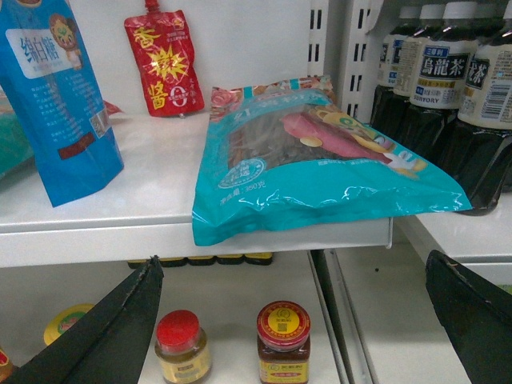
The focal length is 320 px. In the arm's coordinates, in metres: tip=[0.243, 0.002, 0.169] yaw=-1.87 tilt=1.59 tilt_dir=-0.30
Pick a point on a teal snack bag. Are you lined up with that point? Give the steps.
Teal snack bag: pixel (320, 160)
Going straight down, the gripper lands: below the picture
Error right in the picture ≈ 0.039 m
Error up in the picture ≈ 0.163 m
Picture right, in the arm's axes = (cos(yaw), sin(yaw)) = (cos(-1.87), sin(-1.87)) = (-0.295, -0.956)
Picture up, in the arm's axes = (-sin(yaw), cos(yaw)) = (0.956, -0.295)
Move = error right * picture right + error up * picture up = 0.039 * (-0.295, -0.956) + 0.163 * (0.956, -0.295) = (0.144, -0.085) m
Target = tip + move = (0.243, 0.002) + (0.144, -0.085) = (0.387, -0.083) m
Distance to move = sqrt(0.144^2 + (-0.085)^2) = 0.167 m
Lined up (within 0.02 m)? 0.167 >= 0.02, so no
